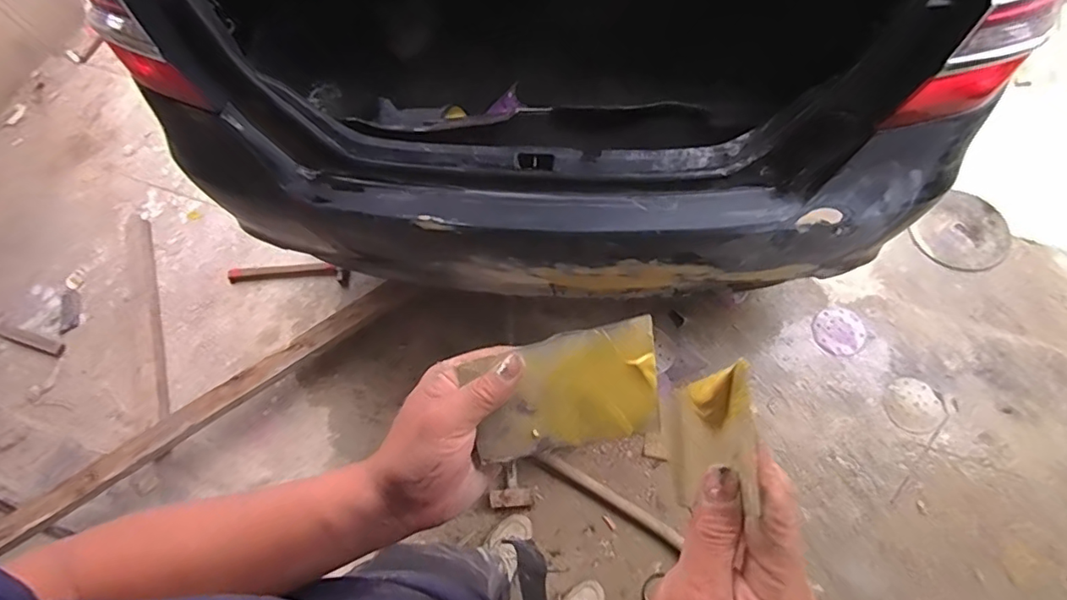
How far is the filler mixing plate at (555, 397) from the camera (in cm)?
36.3
